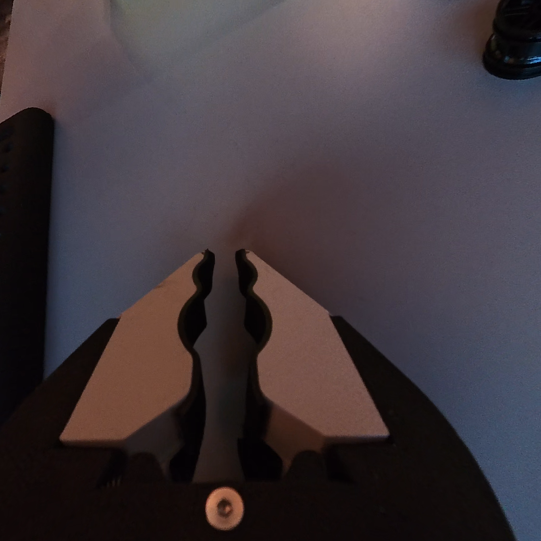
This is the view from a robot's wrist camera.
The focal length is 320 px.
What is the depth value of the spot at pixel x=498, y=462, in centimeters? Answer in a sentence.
It's 10.9 centimeters away.

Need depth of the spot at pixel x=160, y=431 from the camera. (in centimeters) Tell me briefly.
Estimated at 6.3 centimeters.

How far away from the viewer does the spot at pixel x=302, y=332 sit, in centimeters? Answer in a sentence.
It's about 9.1 centimeters away.

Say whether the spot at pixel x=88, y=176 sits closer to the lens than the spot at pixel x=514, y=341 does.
No

